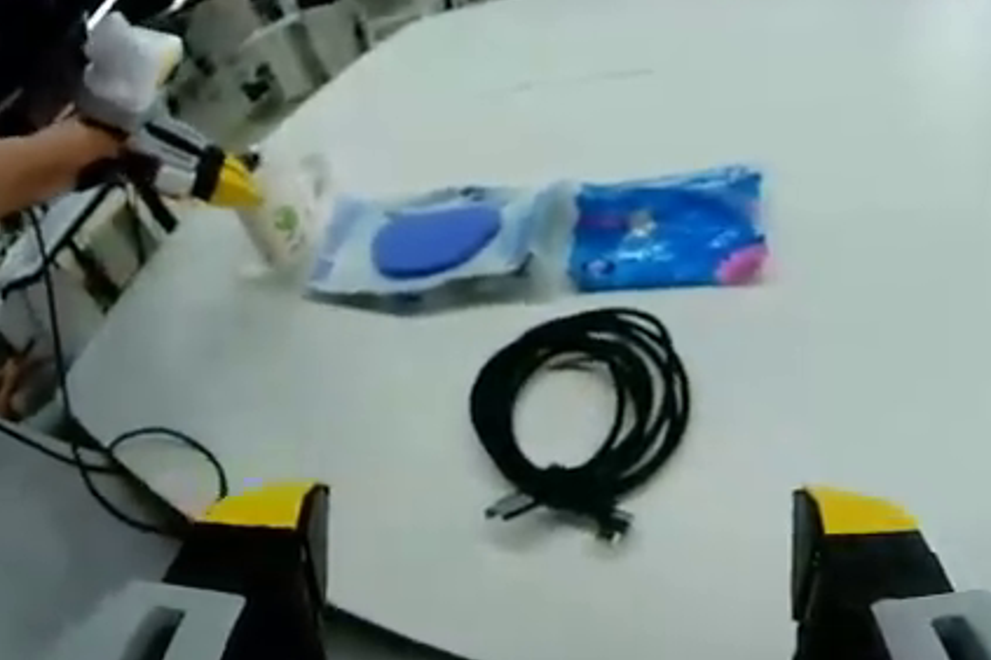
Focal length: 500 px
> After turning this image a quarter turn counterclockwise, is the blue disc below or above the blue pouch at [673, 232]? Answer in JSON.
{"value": "below"}
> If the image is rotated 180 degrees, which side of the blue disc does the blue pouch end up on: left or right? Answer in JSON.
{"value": "left"}
